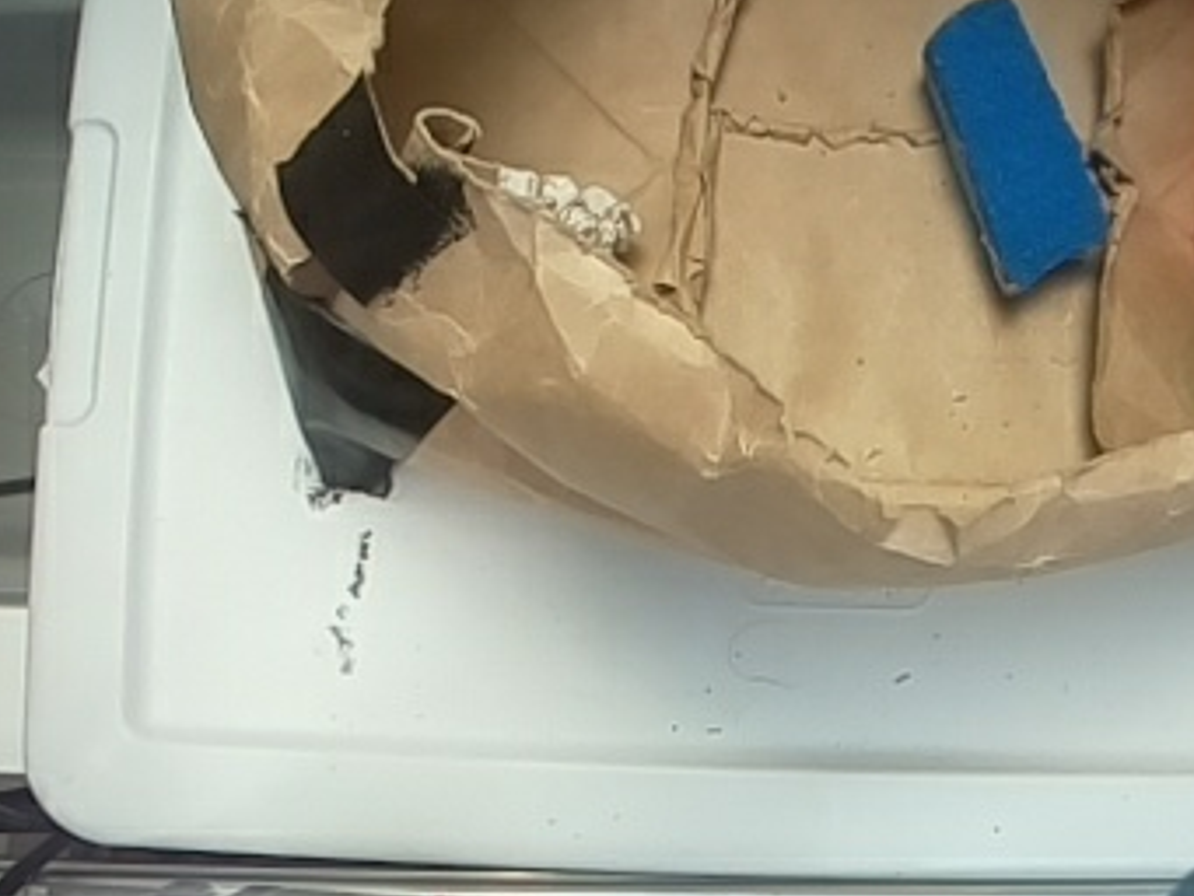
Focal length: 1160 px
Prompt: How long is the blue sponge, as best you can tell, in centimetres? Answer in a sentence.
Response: I'd put the blue sponge at 7.2 cm.

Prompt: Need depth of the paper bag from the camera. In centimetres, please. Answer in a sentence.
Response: It's roughly 17.3 cm from the lens.

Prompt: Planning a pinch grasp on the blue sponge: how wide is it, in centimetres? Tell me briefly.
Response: Probably around 2.9 cm.

